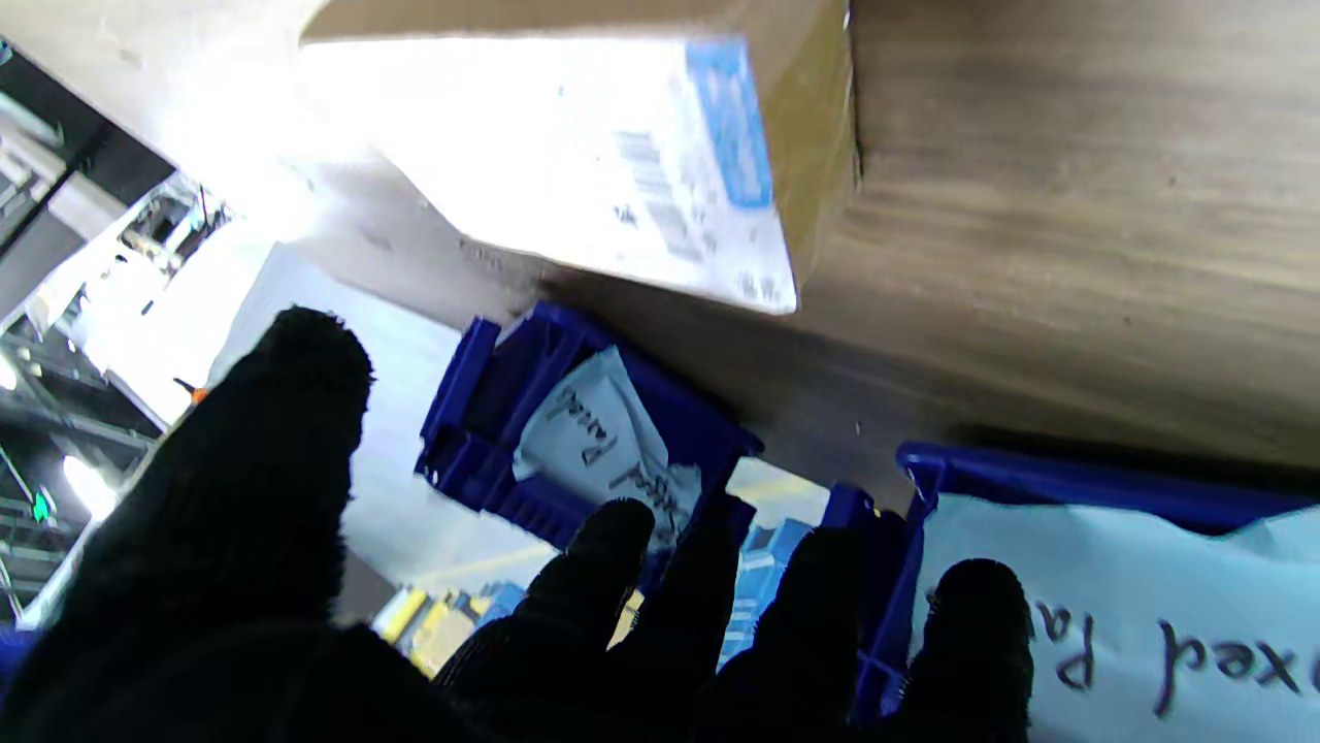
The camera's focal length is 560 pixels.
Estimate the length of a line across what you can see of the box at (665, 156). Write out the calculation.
Actual size ≈ 13.4 cm
Edges: (388, 156), (856, 156)
Apparent size = 856 − 388 = 468 px
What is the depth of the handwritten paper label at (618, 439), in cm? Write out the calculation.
Actual size ≈ 12.1 cm
Edges: (544, 401), (699, 482)
Apparent size = √((699 − 544)² + (482 − 401)²) = 175 px
Depth = focal length × actual size ÷ apparent size = 560 × 12.1 ÷ 175 = 38.7 cm
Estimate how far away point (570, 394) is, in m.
0.361
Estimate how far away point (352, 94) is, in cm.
15.2
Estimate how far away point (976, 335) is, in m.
0.187
